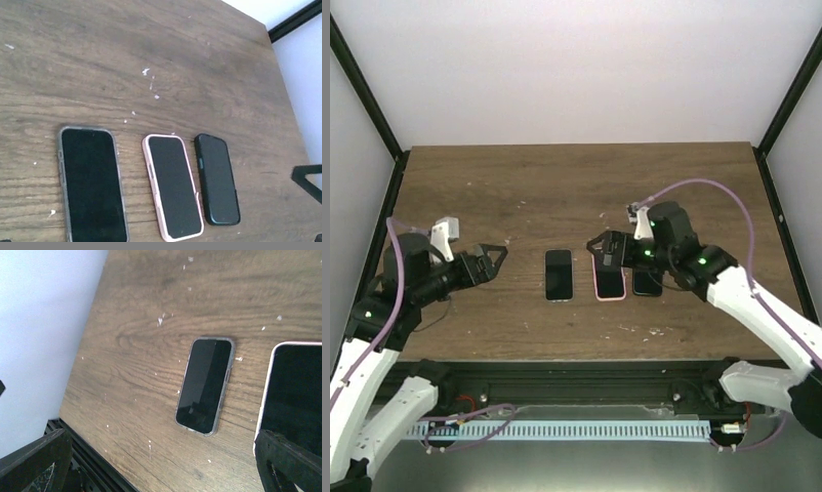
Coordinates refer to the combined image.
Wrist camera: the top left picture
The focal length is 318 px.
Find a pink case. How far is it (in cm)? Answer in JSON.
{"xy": [173, 187], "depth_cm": 45.1}
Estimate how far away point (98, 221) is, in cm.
36.3
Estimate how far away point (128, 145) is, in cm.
44.1
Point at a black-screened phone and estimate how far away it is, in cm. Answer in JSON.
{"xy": [91, 189], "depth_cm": 37.2}
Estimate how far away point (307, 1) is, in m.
0.85
